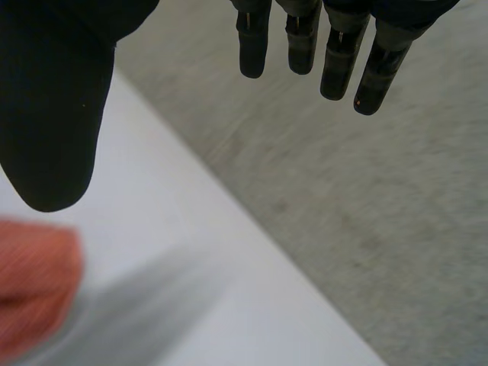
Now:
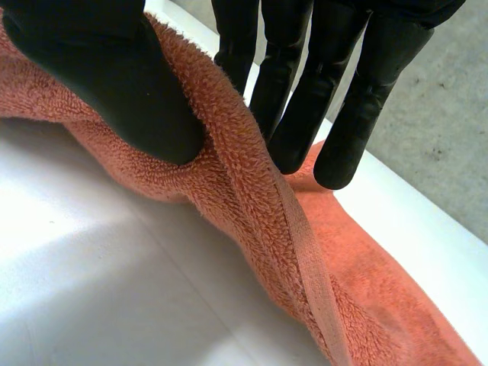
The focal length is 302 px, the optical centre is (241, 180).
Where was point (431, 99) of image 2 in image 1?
[279, 163]
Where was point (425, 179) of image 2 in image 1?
[272, 226]
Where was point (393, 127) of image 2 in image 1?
[251, 181]
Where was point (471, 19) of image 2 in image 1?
[306, 109]
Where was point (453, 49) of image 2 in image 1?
[294, 128]
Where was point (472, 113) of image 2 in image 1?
[304, 179]
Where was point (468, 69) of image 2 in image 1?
[303, 145]
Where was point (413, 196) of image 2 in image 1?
[259, 240]
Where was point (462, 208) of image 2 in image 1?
[295, 252]
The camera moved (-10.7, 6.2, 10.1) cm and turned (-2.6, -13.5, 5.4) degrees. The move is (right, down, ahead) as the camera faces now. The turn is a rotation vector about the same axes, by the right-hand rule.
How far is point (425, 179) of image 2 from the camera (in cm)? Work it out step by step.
Match in image 1: (272, 226)
Lens distortion: small
With the camera's turn undone = (272, 226) rotated by (2.6, 13.5, -5.4) degrees = (350, 207)
Disparity in x = 350 − 425 = -75 px
Pixels from centre = 350 − 241 = 109 px
Depth = (focal length × move right − pixels from centre × move ahead) / disparity = (302 × (-10.7) − 109 × 10.1) / (-75) = (-3231.4 − 1100.9) / (-75) = -4332.3 / (-75) = 57.8 cm
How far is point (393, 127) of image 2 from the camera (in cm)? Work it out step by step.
Match in image 1: (251, 181)
Lens distortion: small
With the camera's turn undone = (251, 181) rotated by (2.6, 13.5, -5.4) degrees = (324, 163)
Disparity in x = 324 − 393 = -69 px
Pixels from centre = 324 − 241 = 83 px
Depth = (focal length × move right − pixels from centre × move ahead) / disparity = (302 × (-10.7) − 83 × 10.1) / (-69) = (-3231.4 − 838.3) / (-69) = -4069.7 / (-69) = 59.0 cm
